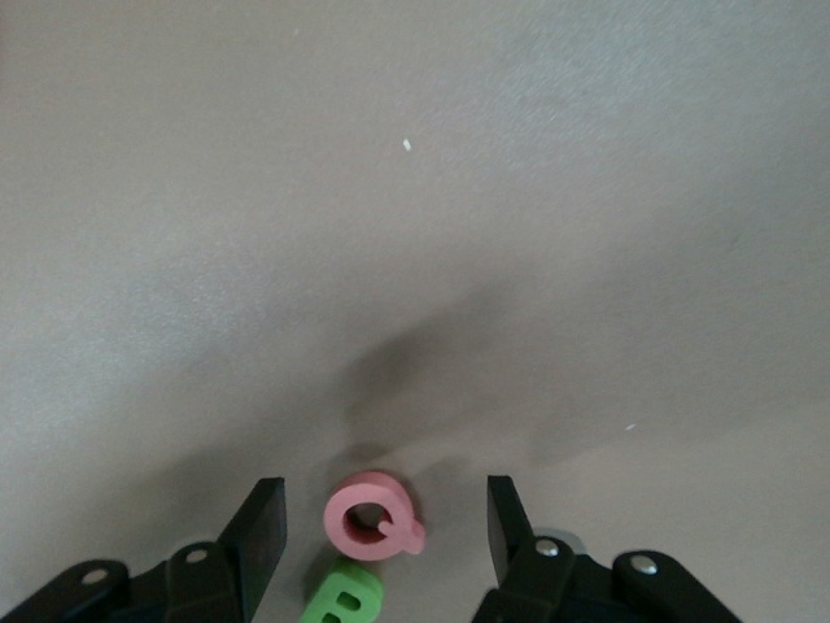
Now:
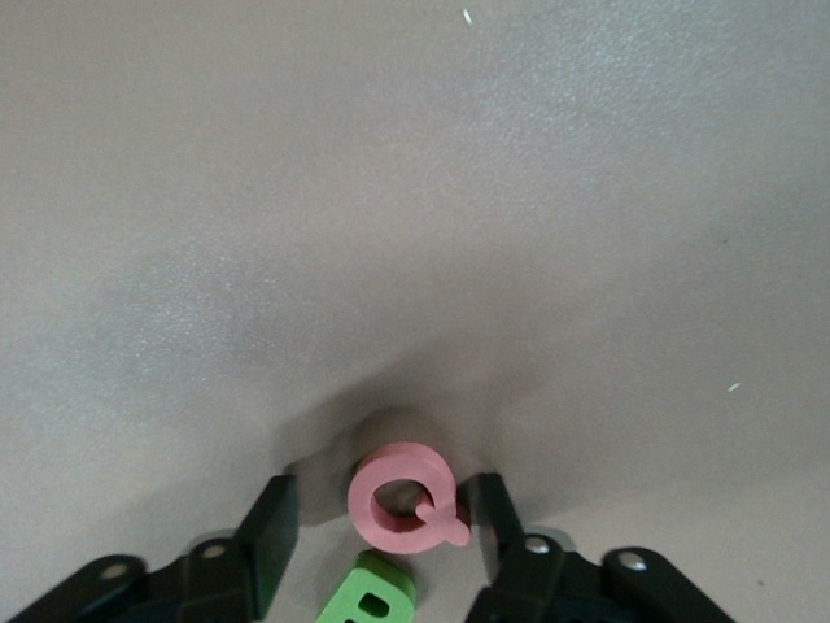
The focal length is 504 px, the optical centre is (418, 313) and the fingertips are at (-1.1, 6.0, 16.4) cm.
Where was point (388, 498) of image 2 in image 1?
[357, 516]
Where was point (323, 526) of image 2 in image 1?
[306, 536]
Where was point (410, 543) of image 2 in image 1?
[375, 552]
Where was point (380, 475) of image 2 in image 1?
[351, 498]
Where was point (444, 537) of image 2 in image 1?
[402, 548]
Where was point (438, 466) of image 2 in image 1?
[397, 493]
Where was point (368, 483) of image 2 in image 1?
[342, 504]
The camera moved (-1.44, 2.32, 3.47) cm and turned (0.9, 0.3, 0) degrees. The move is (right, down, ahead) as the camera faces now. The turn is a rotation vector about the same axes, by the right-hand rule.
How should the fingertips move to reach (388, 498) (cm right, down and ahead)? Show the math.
Match in image 1: (357, 516)
Lens distortion: small
Without the rotation = (357, 516) rotated by (-0.9, -0.3, 0) degrees = (354, 525)
Disparity in x = 354 - 388 = -34 px
Pixels from centre = 354 - 418 = -64 px
Depth = (focal length × move right - pixels from centre × move ahead) / disparity = (504 × (-1.44) - (-64) × 3.47) / (-34) = (-725.76 - (-222.08)) / (-34) = -503.68 / (-34) = 14.8 cm
Right of the camera = (x - centre x) × depth / focal length = (388 - 418) × 14.8 / 504 = -0.9 cm
Down from the camera = (y - centre y) × depth / focal length = (498 - 313) × 14.8 / 504 = 5.4 cm
Offset = (right, down, depth) - fingertips = (-0.9, 5.4, 14.8) - (-1.1, 6.0, 16.4) = (0.2, -0.6, -1.6) cm
Is that point where the fingertips would close? yes
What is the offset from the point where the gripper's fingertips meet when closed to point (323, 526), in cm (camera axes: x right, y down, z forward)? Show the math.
Match in image 1: (306, 536)
Lens distortion: small
Without the rotation = (306, 536) rotated by (-0.9, -0.3, 0) degrees = (302, 546)
Disparity in x = 302 - 323 = -21 px
Pixels from centre = 302 - 418 = -116 px
Depth = (focal length × move right - pixels from centre × move ahead) / disparity = (504 × (-1.44) - (-116) × 3.47) / (-21) = (-725.76 - (-402.52)) / (-21) = -323.24 / (-21) = 15.4 cm
Right of the camera = (x - centre x) × depth / focal length = (323 - 418) × 15.4 / 504 = -2.9 cm
Down from the camera = (y - centre y) × depth / focal length = (526 - 313) × 15.4 / 504 = 6.5 cm
Offset = (right, down, depth) - fingertips = (-2.9, 6.5, 15.4) - (-1.1, 6.0, 16.4) = (-1.8, 0.5, -1.0) cm
Is that point where the fingertips would close? yes
